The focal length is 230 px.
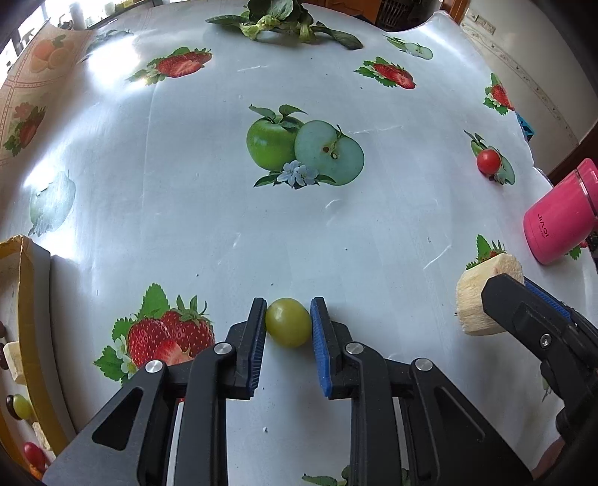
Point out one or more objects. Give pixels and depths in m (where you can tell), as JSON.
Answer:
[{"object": "green grape", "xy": [289, 323], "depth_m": 0.105}, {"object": "yellow-rimmed tray", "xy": [28, 299]}]

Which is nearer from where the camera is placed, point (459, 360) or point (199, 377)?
point (199, 377)

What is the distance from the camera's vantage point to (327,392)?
2.55 inches

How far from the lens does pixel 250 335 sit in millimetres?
85

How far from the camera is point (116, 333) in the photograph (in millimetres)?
112

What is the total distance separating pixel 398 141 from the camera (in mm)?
176

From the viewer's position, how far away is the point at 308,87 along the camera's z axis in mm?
181

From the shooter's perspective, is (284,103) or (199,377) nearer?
(199,377)

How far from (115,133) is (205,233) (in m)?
0.139

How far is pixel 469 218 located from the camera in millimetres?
156

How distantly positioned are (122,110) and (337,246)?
0.230 metres

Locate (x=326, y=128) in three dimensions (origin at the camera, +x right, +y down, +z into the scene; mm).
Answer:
(32, -96, 169)

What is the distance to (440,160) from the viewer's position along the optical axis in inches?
6.88

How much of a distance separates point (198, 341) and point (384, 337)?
0.110 meters

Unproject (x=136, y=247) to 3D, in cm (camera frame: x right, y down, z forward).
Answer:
(-10.2, 0.1, 13.2)

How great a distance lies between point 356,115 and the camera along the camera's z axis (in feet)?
0.588

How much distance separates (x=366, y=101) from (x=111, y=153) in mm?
241

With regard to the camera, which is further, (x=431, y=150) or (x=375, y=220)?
(x=431, y=150)
